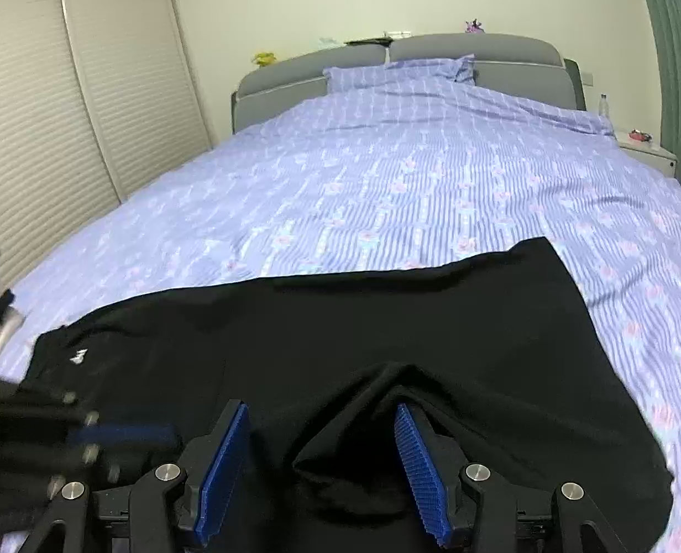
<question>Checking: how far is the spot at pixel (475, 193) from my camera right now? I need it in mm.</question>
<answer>About 418 mm.</answer>
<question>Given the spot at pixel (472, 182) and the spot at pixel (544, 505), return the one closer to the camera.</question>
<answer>It looks like the spot at pixel (544, 505) is nearer.</answer>
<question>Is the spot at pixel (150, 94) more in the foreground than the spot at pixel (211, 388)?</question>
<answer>no</answer>
